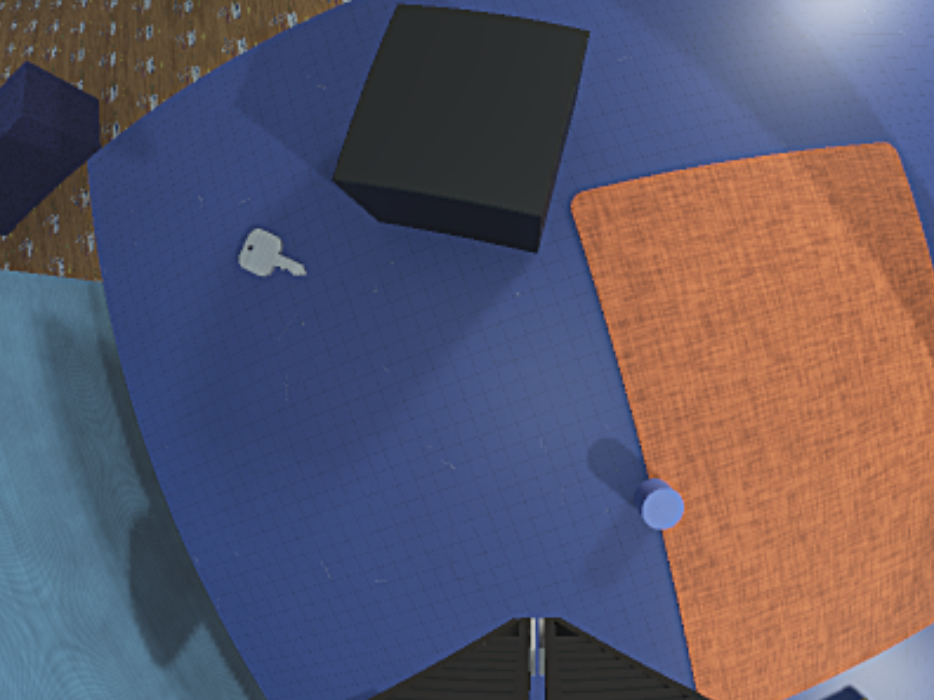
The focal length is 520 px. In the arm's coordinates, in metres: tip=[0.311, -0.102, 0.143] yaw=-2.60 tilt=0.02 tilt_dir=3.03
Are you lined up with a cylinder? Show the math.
Cylinder: at (659, 503)
Where the gripper would land: (530, 468)
Gap right in the image ~ 0.069 m
Gap up in the image ~ -0.016 m
Image right, in the arm's axes = (cos(yaw), sin(yaw)) = (cos(-2.60), sin(-2.60)) = (-0.857, -0.516)
Image up, in the arm's axes = (-sin(yaw), cos(yaw)) = (0.516, -0.857)
Move = gap right * image right + gap up * image up = 0.069 * (-0.857, -0.516) + (-0.016) * (0.516, -0.857) = (-0.067, -0.022) m
Target = tip + move = (0.311, -0.102) + (-0.067, -0.022) = (0.244, -0.124) m
Distance to move = sqrt((-0.067)**2 + (-0.022)**2) = 0.071 m
Lined up (within 0.02 m)? 0.071 >= 0.02, so no
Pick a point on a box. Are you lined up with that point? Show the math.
Box: at (463, 123)
Where the gripper would land: (530, 468)
Gap right in the image ~ -0.027 m
Gap up in the image ~ 0.166 m
Image right, in the arm's axes = (cos(yaw), sin(yaw)) = (cos(-2.60), sin(-2.60)) = (-0.857, -0.516)
Image up, in the arm's axes = (-sin(yaw), cos(yaw)) = (0.516, -0.857)
Move = gap right * image right + gap up * image up = -0.027 * (-0.857, -0.516) + 0.166 * (0.516, -0.857) = (0.109, -0.128) m
Target = tip + move = (0.311, -0.102) + (0.109, -0.128) = (0.420, -0.230) m
Distance to move = sqrt(0.109**2 + (-0.128)**2) = 0.168 m
Lined up (within 0.02 m)? 0.168 >= 0.02, so no
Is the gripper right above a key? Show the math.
Key: at (267, 255)
Where the gripper would land: (530, 468)
Gap right in the image ~ -0.158 m
Gap up in the image ~ 0.130 m
Image right, in the arm's axes = (cos(yaw), sin(yaw)) = (cos(-2.60), sin(-2.60)) = (-0.857, -0.516)
Image up, in the arm's axes = (-sin(yaw), cos(yaw)) = (0.516, -0.857)
Move = gap right * image right + gap up * image up = -0.158 * (-0.857, -0.516) + 0.130 * (0.516, -0.857) = (0.202, -0.030) m
Target = tip + move = (0.311, -0.102) + (0.202, -0.030) = (0.513, -0.132) m
Distance to move = sqrt(0.202**2 + (-0.030)**2) = 0.204 m
Lined up (within 0.02 m)? 0.204 >= 0.02, so no
